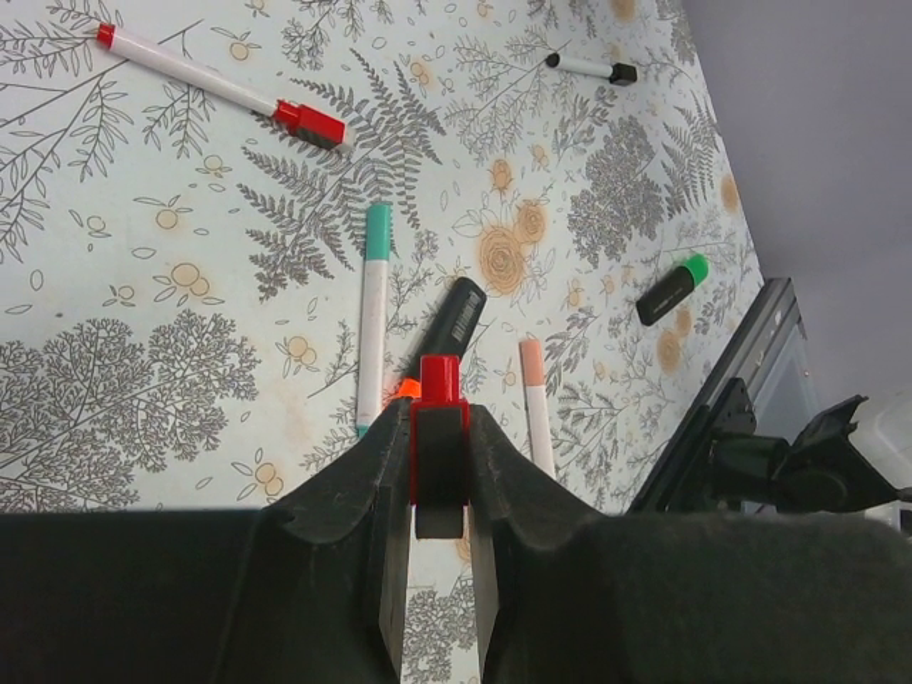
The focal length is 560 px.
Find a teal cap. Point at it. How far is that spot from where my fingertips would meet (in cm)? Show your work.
Where the fingertips would meet: at (439, 414), depth ~ 14.9 cm
Teal cap: at (381, 213), depth ~ 29.4 cm
Forward = object depth - fingertip depth = 29.4 - 14.9 = 14.5 cm
Right of the fingertips ~ -3.2 cm
Down from the fingertips ~ -8.9 cm
Distance = sqrt(forward**2 + right**2 + down**2) = sqrt(14.5**2 + (-3.2)**2 + (-8.9)**2) = 17.3 cm
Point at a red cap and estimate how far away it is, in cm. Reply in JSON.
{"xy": [106, 32], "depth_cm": 21.6}
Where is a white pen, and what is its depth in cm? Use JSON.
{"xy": [318, 128], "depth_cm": 26.7}
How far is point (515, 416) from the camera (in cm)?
36.8
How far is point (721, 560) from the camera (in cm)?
3.2
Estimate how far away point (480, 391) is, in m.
0.348
